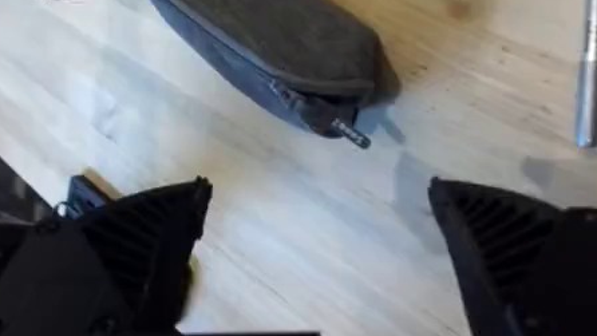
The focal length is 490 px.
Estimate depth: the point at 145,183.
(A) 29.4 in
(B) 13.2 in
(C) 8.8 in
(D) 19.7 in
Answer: (D) 19.7 in
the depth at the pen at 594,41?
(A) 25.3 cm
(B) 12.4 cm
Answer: (A) 25.3 cm
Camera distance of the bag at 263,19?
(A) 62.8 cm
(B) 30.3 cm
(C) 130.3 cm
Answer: (B) 30.3 cm
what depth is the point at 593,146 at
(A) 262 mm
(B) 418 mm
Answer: (A) 262 mm
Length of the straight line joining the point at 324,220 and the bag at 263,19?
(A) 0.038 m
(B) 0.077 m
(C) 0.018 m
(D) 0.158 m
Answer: (D) 0.158 m
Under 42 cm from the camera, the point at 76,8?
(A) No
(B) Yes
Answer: (A) No
